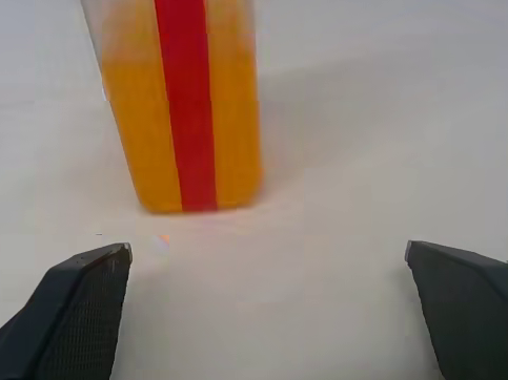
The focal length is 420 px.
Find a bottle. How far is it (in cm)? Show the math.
Position in the image: (179, 83)
Edge pixels: (105, 90), (256, 82)
Size in pixels = √((256 - 105)² + (90 - 82)²) = 151 px
Real size ≈ 4.0 cm
Depth = focal length · real size / size in pixels = 420 · 4.0 / 151 = 11.1 cm
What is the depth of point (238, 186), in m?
0.131
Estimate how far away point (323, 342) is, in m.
0.100
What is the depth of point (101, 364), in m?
0.079
